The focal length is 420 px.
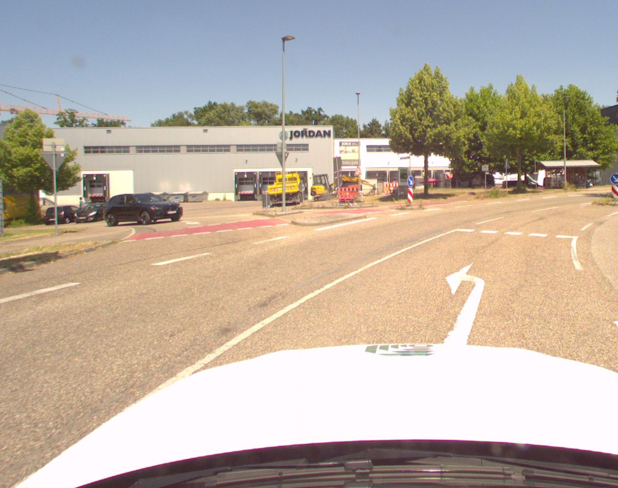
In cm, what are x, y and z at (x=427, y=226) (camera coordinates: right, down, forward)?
(408, -56, 1385)

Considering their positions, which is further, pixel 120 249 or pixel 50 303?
pixel 120 249

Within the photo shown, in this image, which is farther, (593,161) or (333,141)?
(333,141)

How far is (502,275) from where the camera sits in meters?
6.53

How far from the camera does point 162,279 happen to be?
296 inches

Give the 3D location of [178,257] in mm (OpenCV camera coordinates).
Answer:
(-2628, 214, 9748)

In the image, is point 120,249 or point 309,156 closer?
point 120,249

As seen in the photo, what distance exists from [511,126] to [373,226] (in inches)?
820

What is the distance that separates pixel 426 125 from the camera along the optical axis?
28.5 metres

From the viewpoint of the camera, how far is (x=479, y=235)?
11.5m

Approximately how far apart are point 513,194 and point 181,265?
91.9 ft

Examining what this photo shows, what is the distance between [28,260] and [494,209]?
58.1 ft

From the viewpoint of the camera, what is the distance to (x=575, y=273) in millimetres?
6503

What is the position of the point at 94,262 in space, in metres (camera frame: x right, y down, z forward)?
(-4.17, 0.28, 9.65)

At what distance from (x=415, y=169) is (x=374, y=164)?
23.0 feet

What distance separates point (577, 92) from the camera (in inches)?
1538

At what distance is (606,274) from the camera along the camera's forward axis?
20.9ft

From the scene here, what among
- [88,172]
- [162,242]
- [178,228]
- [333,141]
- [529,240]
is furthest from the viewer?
[88,172]

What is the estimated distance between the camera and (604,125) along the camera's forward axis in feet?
123

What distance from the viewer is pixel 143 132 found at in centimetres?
6720

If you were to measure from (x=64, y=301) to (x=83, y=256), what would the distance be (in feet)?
14.8

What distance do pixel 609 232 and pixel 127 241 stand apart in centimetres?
1451

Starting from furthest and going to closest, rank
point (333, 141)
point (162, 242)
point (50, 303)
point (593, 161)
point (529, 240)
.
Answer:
point (333, 141) > point (593, 161) > point (162, 242) > point (529, 240) > point (50, 303)
